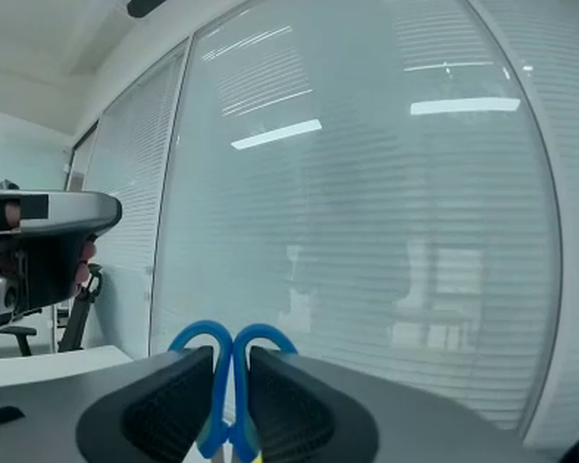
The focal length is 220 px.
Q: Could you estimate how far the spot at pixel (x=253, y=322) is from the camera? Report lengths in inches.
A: 20.4 in
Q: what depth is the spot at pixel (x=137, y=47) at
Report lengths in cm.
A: 113.8 cm
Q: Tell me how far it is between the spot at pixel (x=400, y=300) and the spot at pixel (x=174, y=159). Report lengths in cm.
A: 80.1 cm
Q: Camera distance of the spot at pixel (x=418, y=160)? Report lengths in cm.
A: 43.0 cm
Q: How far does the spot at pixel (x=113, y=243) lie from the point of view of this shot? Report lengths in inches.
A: 32.1 in
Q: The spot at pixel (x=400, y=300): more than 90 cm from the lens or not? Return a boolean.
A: false
